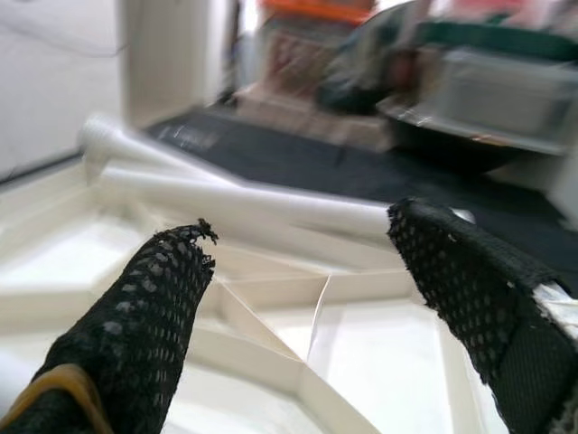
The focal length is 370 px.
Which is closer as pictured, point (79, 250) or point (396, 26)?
point (79, 250)

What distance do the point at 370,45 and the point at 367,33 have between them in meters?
0.032

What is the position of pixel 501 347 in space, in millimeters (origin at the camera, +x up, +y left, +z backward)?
(-25, -38, -66)

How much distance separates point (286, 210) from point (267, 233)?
28 millimetres

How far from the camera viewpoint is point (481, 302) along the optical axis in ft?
0.229

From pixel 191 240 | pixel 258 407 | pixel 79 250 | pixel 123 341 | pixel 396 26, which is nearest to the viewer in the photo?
pixel 123 341

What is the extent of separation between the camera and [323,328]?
0.894 feet

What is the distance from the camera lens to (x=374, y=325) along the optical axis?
28.6 centimetres

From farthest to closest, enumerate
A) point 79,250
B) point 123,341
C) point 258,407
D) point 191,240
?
point 79,250, point 258,407, point 191,240, point 123,341

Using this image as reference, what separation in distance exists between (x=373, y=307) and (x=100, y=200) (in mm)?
273

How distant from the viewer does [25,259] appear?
10.89 inches

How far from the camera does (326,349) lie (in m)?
0.257

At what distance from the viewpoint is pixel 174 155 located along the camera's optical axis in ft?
1.305

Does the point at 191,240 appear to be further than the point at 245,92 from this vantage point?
No

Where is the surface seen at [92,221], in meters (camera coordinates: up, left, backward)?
(-0.008, 0.190, -0.341)

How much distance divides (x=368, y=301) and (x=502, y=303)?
246 millimetres

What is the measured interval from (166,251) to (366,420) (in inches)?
6.59

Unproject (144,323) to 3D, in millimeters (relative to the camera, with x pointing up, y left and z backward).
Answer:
(-20, 27, -65)

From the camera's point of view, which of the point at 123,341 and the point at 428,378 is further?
the point at 428,378

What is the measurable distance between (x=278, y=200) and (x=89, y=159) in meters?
0.220

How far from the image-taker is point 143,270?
73 millimetres

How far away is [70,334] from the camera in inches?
2.40

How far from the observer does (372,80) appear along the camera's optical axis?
1023 mm
